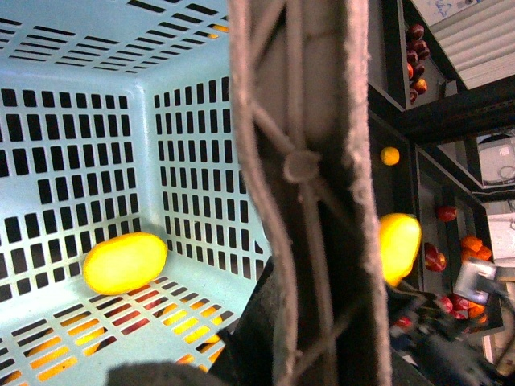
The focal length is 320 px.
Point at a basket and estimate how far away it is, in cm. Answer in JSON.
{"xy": [117, 144], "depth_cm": 32.0}
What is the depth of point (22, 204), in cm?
27.4
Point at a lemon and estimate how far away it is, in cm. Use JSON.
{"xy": [125, 261], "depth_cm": 29.7}
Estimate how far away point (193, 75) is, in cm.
28.2
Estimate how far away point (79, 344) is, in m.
0.250
